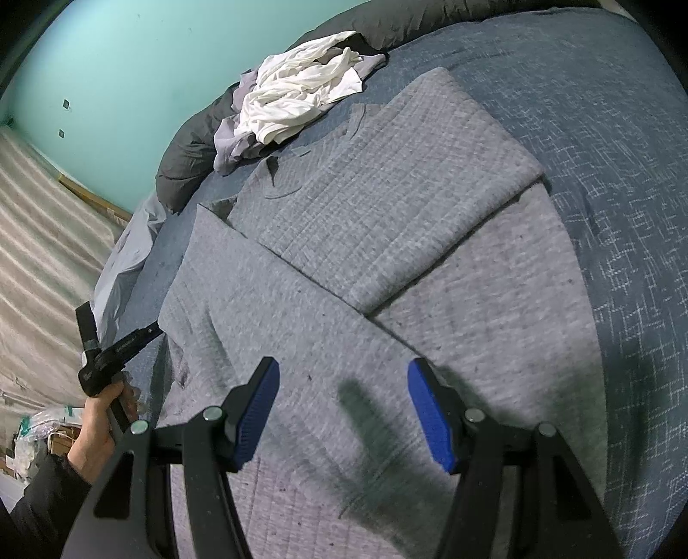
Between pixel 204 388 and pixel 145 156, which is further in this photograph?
pixel 145 156

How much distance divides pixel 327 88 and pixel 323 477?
625 mm

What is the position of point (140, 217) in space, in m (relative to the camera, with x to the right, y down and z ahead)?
(-1.061, -0.405, 1.040)

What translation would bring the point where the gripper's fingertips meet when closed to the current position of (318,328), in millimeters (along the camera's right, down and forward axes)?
(-17, -15, 40)

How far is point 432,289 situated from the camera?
146mm

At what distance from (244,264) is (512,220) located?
24.0cm

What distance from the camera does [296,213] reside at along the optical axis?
0.244 metres

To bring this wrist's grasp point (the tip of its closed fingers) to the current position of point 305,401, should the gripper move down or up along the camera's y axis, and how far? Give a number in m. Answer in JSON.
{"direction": "down", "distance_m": 0.031}

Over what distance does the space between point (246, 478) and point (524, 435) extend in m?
0.186

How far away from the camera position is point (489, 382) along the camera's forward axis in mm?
106

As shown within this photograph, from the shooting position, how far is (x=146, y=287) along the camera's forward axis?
0.674m

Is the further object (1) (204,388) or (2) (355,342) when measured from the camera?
(1) (204,388)

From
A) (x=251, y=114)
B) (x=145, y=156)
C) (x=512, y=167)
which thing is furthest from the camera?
(x=145, y=156)

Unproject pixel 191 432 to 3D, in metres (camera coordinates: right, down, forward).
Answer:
(-0.049, 0.044, 0.066)

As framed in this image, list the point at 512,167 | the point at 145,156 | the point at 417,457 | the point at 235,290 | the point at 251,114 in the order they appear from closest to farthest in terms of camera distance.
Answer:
the point at 417,457 < the point at 512,167 < the point at 235,290 < the point at 251,114 < the point at 145,156

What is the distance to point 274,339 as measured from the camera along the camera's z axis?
193 mm

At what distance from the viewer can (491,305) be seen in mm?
120

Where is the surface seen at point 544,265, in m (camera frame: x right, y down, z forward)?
(0.101, -0.015, 0.104)

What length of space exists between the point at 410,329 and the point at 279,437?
0.107 m

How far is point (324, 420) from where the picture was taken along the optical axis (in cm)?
14.3

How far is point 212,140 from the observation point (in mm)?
688

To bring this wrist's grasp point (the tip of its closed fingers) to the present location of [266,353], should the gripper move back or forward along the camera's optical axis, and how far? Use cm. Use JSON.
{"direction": "forward", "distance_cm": 6.3}

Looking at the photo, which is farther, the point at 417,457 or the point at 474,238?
the point at 474,238

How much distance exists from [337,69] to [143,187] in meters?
1.485

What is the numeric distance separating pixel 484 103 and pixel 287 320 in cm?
28.5

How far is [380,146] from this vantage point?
8.47 inches

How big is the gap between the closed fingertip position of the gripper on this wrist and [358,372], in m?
0.016
